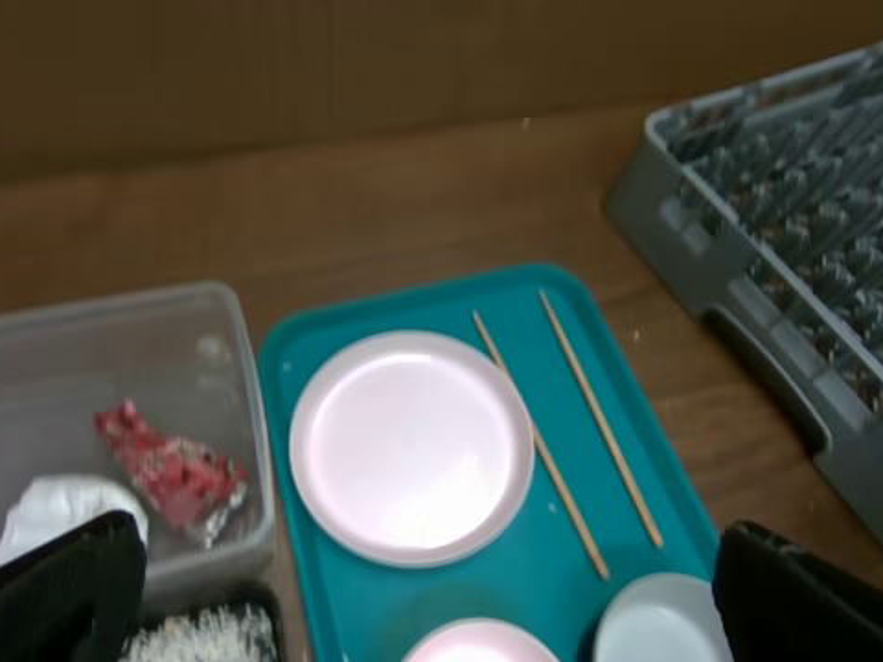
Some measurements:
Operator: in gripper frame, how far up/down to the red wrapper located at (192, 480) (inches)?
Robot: down: 7.9 in
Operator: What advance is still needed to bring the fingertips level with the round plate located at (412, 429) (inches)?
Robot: ~12.8 in
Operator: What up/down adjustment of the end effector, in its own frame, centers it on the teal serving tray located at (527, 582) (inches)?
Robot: down: 11.0 in
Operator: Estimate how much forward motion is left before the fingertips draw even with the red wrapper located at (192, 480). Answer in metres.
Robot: ~0.254 m
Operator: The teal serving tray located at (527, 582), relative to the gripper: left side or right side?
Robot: right
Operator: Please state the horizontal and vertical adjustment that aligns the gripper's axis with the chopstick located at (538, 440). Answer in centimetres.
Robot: right: 8.7 cm and down: 21.9 cm
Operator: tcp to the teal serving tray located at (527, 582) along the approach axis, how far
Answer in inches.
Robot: ~9.4 in
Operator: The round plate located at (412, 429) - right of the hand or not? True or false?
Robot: false
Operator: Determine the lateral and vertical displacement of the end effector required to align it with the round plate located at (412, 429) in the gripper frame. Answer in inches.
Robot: left: 0.6 in and down: 8.2 in
